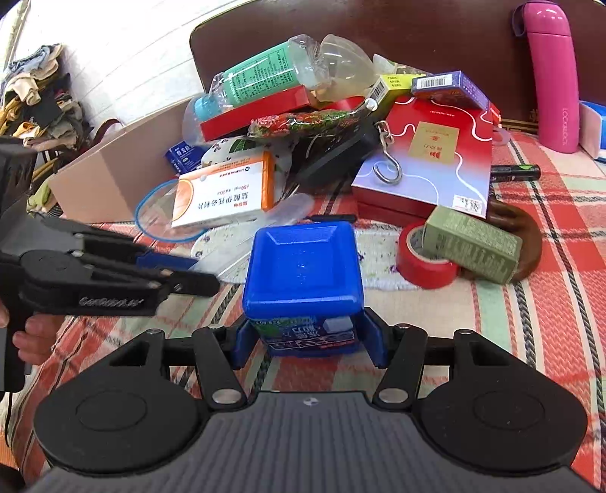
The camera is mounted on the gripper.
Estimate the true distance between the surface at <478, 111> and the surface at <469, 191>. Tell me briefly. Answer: About 4.4 in.
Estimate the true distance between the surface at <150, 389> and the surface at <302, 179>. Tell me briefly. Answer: About 8.6 in.
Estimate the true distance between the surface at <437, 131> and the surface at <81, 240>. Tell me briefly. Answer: About 11.9 in.
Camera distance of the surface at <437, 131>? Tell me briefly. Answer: I'd estimate 8.5 in.
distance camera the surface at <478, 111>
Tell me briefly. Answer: The surface at <478, 111> sits about 8.5 in away.
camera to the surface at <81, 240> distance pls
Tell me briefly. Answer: Somewhere near 6.4 in.
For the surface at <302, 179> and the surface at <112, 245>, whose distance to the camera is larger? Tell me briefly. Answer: My answer is the surface at <302, 179>.
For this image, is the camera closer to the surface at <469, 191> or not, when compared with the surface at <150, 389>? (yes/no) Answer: No.
